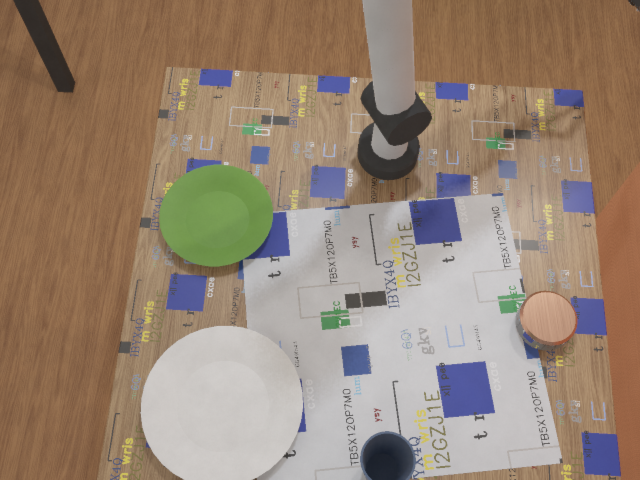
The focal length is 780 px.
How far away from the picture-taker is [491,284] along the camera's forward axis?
120.9 centimetres

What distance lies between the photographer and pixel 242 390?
113.0 cm

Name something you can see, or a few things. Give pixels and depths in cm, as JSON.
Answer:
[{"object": "plate", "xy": [216, 215], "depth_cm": 124.6}]

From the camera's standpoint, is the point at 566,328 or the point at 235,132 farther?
the point at 235,132

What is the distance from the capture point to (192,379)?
1.135 metres

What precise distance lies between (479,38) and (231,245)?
1620mm

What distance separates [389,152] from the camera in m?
1.239

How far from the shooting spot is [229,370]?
1.142 m

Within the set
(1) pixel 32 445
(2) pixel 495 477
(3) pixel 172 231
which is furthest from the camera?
(1) pixel 32 445

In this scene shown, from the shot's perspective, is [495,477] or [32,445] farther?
[32,445]

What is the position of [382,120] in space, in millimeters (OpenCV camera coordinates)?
(92, -176, 1151)

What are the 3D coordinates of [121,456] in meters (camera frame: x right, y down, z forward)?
(-0.277, 0.302, 1.093)

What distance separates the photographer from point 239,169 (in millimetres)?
1260

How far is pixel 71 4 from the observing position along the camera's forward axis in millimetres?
2576

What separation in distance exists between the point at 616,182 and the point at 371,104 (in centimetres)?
142.2

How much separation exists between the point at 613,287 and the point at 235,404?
3.135 ft

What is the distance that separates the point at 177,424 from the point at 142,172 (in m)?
1.337

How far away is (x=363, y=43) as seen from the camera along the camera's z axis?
8.303 ft
